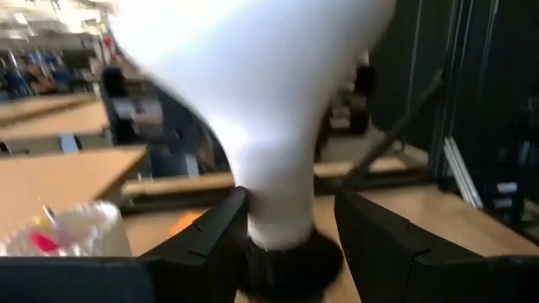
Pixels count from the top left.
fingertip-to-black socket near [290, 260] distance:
3 cm
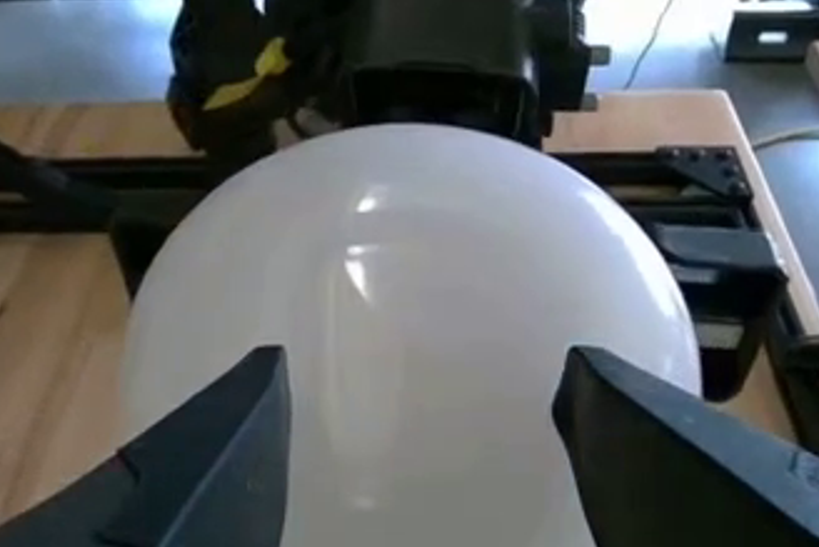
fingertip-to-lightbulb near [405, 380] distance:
3 cm
